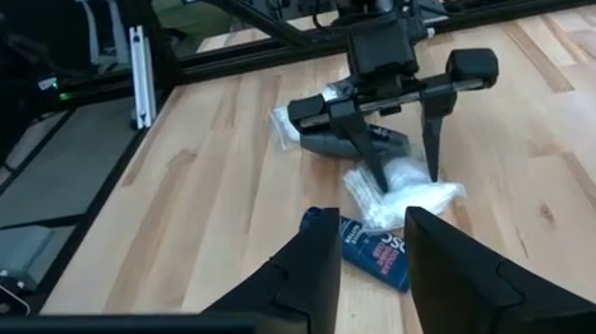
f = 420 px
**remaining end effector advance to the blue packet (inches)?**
~7.2 in

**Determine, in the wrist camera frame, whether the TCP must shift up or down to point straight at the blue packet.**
Down

